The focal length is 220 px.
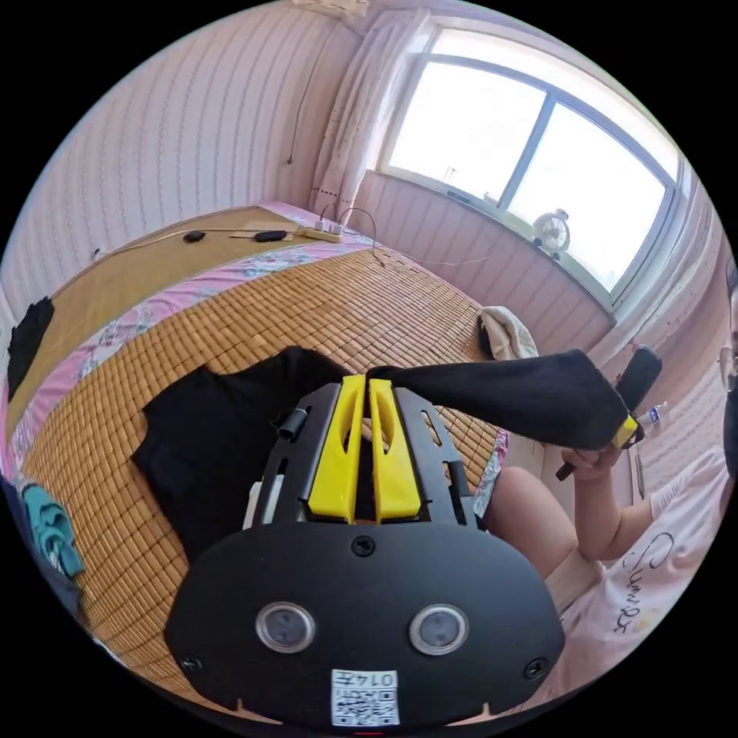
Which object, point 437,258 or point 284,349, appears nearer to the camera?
point 284,349

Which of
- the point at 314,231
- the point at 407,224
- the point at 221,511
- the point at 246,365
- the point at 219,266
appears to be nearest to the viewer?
the point at 221,511

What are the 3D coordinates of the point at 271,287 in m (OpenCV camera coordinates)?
(-0.279, -0.246, 0.535)

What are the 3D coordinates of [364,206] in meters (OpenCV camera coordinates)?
(-0.055, -1.167, 1.216)

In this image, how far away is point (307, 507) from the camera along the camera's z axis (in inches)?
2.40

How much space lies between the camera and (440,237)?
112.2 centimetres

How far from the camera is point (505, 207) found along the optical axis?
2.656 ft

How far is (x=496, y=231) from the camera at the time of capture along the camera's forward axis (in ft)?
3.045

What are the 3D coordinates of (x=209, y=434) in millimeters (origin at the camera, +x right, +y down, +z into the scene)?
(-261, 94, 282)

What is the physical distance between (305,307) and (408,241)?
1084 millimetres

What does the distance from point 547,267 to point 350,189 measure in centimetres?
130.4

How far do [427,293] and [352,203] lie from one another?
3.308ft

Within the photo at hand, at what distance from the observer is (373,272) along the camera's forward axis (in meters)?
0.725

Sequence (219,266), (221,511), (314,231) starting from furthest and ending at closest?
(314,231) > (219,266) > (221,511)

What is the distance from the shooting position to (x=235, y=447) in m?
0.286

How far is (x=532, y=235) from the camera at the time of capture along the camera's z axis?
2.737ft

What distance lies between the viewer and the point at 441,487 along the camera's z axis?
0.214ft

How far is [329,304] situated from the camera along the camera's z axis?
1.814 ft

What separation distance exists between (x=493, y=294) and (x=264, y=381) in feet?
4.373

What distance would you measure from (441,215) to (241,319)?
1236 mm

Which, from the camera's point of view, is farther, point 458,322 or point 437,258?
point 437,258

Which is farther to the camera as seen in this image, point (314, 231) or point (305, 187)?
point (305, 187)

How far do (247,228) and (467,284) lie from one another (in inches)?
49.52
